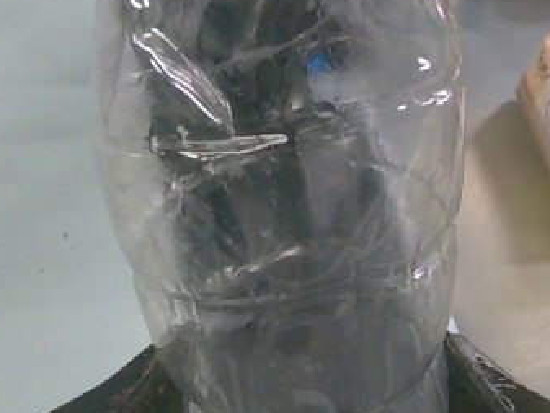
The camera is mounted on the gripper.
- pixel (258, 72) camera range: 0.10 m
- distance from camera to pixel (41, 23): 0.46 m
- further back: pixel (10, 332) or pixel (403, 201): Pixel (10, 332)
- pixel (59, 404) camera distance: 0.31 m
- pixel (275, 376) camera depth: 0.11 m
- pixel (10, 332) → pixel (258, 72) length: 0.27 m
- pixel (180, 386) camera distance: 0.12 m
